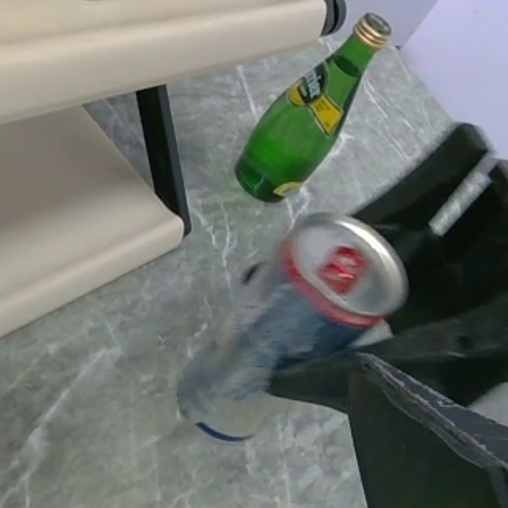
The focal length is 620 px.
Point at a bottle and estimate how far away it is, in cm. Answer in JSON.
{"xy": [295, 135], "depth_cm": 53.5}
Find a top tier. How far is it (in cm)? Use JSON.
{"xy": [24, 49], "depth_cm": 21.8}
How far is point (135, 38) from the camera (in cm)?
25.0
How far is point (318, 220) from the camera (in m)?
0.255
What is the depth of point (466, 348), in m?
0.235
